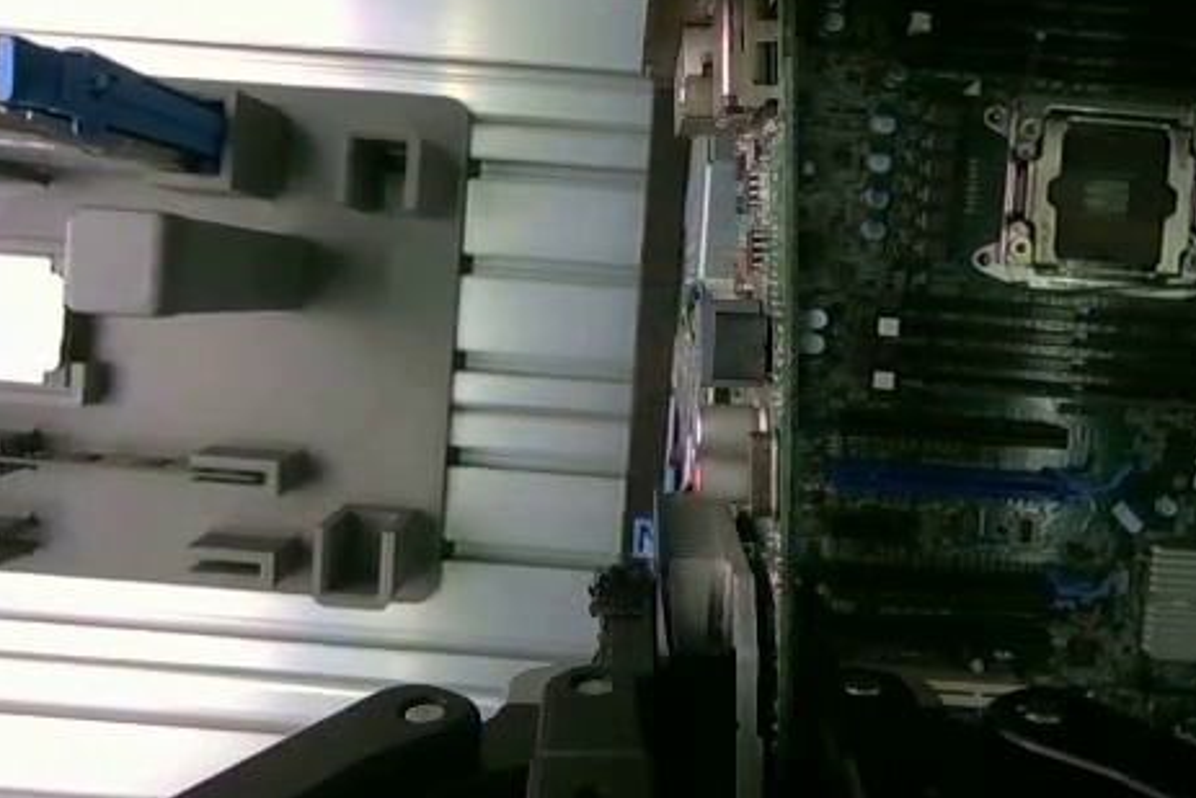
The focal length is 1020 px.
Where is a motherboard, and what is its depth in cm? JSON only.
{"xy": [1104, 241], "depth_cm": 39.7}
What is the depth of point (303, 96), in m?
0.413
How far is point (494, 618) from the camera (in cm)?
42.4
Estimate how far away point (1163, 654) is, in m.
0.400
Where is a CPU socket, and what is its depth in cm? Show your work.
Position in the image: (1114, 182)
Opposite edges: (1100, 291), (1113, 100)
Size in pixels = √((1113 − 1100)² + (291 − 100)²) = 191 px
Real size ≈ 7.5 cm
Depth = focal length × real size / size in pixels = 1020 × 7.5 / 191 = 40.1 cm
